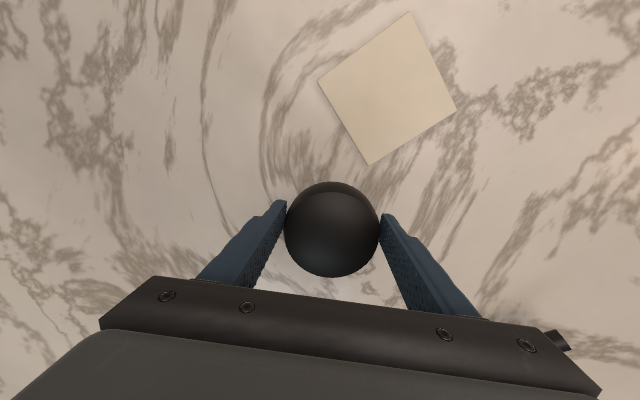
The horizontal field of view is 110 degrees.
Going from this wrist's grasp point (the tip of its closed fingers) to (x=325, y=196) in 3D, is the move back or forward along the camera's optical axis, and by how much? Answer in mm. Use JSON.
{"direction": "back", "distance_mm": 26}

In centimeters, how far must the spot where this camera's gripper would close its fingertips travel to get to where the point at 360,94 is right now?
13.8

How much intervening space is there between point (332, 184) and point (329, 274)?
79 millimetres

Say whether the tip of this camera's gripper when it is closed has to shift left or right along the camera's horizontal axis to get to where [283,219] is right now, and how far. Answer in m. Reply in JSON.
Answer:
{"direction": "left", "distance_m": 0.043}

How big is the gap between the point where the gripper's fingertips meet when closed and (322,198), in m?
0.033

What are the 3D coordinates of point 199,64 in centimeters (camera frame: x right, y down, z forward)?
(-13.0, -14.6, 24.5)

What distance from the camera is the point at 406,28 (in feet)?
0.731

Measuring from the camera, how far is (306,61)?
9.43 inches

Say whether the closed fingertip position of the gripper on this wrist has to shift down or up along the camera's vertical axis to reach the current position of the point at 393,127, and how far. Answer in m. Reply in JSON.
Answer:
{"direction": "up", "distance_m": 0.097}

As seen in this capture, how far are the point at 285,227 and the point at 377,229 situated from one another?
0.077 meters

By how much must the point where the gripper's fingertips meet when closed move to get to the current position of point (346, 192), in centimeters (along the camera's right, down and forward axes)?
(1.0, -2.3, -2.4)

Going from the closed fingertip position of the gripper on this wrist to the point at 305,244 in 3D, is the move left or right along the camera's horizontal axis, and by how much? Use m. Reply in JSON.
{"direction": "left", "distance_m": 0.023}

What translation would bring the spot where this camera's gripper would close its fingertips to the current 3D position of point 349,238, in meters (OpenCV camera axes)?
(0.012, 0.014, -0.023)

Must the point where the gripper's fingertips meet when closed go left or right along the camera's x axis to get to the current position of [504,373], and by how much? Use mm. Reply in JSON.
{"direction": "right", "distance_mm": 35}

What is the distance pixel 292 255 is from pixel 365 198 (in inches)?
3.16

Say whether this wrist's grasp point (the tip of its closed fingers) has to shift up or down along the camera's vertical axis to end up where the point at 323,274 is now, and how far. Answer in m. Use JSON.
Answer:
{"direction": "down", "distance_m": 0.049}

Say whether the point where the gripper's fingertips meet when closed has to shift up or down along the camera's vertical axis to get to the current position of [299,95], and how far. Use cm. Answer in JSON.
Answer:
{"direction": "up", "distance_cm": 13.2}

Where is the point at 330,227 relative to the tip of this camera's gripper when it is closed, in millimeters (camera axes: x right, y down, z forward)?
(-3, 5, -25)

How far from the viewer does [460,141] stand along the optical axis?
256 millimetres

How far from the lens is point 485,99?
24.2cm
